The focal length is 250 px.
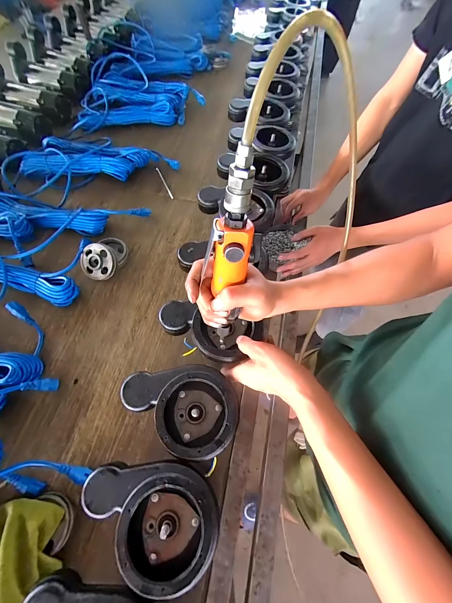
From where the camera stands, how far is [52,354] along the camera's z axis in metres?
0.572

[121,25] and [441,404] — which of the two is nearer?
[441,404]

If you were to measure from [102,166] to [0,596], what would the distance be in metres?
0.942

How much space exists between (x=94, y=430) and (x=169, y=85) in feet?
4.213

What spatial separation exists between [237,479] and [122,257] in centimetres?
57.7

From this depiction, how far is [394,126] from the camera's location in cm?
59.9

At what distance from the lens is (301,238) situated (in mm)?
610

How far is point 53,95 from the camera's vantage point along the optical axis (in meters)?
0.903

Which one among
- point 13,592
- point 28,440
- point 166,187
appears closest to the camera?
point 13,592

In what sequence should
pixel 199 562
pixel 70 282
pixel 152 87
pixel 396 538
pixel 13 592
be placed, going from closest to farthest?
pixel 396 538 → pixel 199 562 → pixel 13 592 → pixel 70 282 → pixel 152 87

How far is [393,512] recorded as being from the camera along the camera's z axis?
0.223 m

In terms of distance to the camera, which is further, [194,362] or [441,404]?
[194,362]

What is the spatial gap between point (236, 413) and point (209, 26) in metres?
1.998

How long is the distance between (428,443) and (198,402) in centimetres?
26.8

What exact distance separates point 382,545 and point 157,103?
130.9 cm

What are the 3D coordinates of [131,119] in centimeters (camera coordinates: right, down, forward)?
(-36.4, -70.0, 95.9)

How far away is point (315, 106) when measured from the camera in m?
1.262

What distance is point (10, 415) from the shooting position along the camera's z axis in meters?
0.501

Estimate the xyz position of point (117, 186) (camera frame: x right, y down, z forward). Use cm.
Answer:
(-35.8, -37.9, 82.0)

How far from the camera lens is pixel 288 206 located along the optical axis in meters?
0.696

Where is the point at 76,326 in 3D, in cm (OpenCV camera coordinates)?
(-36.1, 6.0, 59.9)

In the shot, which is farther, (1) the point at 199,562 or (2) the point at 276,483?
(2) the point at 276,483

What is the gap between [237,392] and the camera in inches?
14.85
